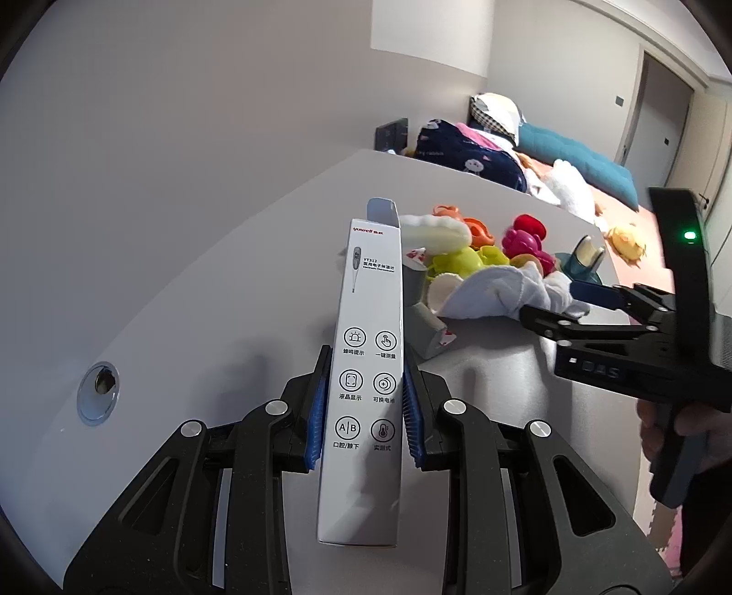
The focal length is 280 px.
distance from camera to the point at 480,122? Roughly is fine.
154 cm.
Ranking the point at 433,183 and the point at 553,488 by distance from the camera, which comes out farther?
The point at 433,183.
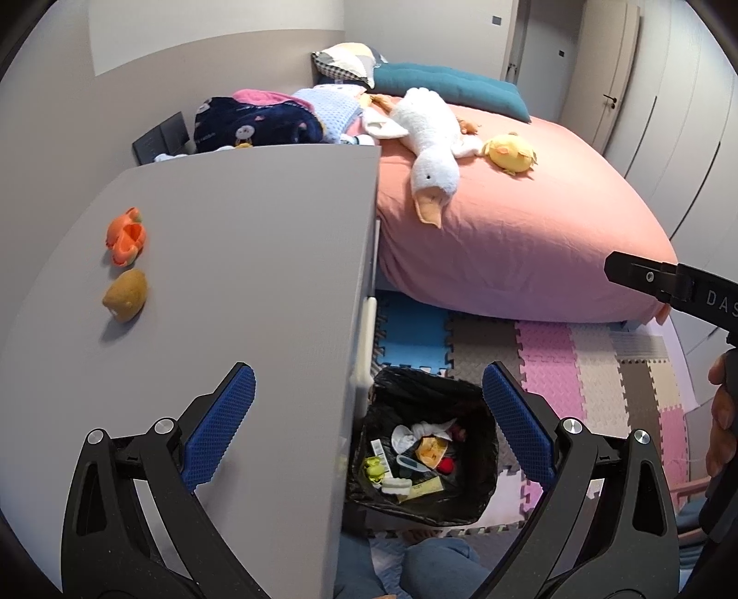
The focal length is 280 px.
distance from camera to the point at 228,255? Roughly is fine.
21 cm.
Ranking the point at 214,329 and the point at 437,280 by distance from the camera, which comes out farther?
The point at 437,280.
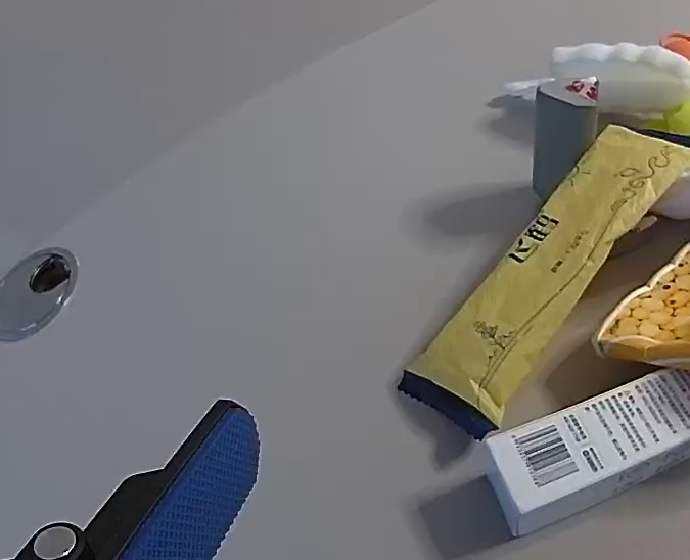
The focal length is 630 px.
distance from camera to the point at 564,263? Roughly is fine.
22 cm.
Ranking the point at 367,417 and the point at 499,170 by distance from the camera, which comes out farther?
The point at 499,170.
